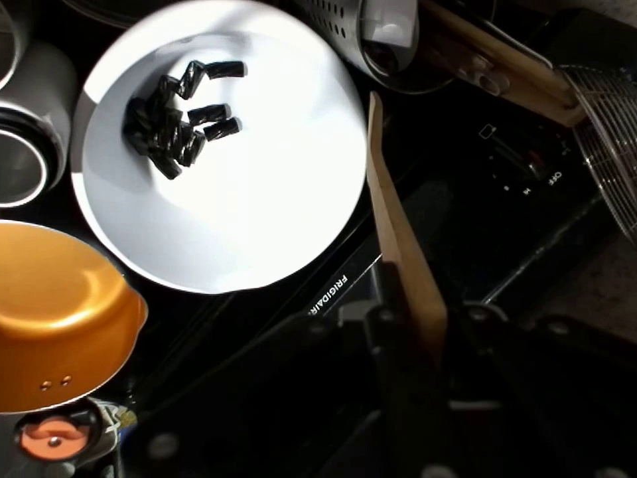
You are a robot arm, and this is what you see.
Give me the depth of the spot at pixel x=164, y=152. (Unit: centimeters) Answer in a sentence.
Along the camera's viewing axis, the spot at pixel x=164, y=152 is 54.0 cm out.

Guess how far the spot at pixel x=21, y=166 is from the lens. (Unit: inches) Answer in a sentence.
Measured from the camera, the spot at pixel x=21, y=166 is 12.2 in away.

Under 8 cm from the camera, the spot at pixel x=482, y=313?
No.

